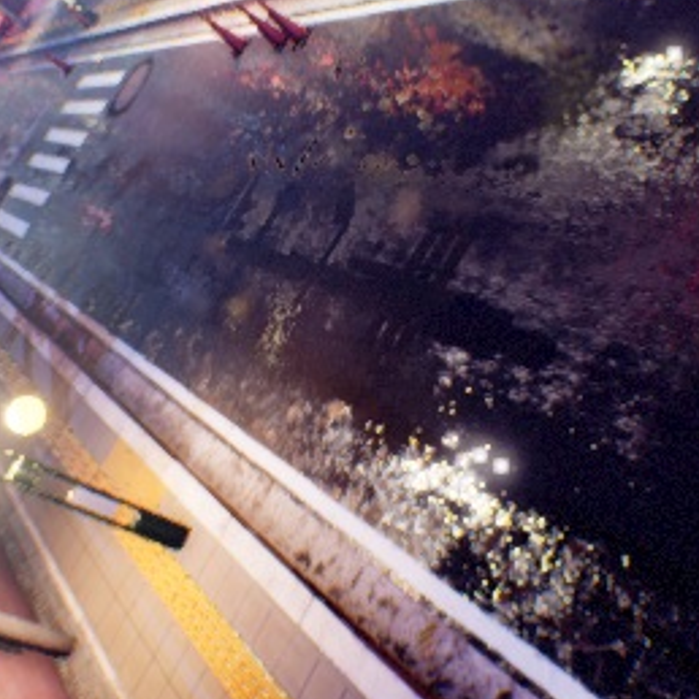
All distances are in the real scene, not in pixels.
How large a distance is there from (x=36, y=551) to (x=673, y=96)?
311 inches

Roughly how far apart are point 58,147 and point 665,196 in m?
15.8

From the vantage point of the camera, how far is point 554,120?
23.0 feet

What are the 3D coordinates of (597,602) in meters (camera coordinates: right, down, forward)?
(1.34, 1.35, 4.98)

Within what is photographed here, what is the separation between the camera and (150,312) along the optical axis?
1101cm

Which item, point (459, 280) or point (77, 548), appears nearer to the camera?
point (459, 280)

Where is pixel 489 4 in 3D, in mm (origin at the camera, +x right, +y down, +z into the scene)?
(1388, -3514, 8503)

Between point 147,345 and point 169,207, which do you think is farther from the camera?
point 169,207

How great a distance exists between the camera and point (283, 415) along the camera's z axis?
7.90 metres

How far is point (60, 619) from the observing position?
8.62 meters

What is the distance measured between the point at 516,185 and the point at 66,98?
16.5 metres

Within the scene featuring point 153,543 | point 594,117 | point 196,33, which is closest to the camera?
point 594,117

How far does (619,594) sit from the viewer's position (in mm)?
4912

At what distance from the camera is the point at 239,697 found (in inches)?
250

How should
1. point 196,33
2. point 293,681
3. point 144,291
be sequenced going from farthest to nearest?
point 196,33 > point 144,291 > point 293,681

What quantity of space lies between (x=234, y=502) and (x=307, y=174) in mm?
3840

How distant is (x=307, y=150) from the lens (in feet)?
32.5

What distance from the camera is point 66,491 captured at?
990 centimetres

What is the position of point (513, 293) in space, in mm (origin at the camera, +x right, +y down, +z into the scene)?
(1195, -446, 6477)

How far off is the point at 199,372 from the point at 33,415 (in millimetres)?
2886

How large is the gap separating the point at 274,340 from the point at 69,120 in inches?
514

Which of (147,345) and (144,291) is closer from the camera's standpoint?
(147,345)

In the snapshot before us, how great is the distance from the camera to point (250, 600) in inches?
266
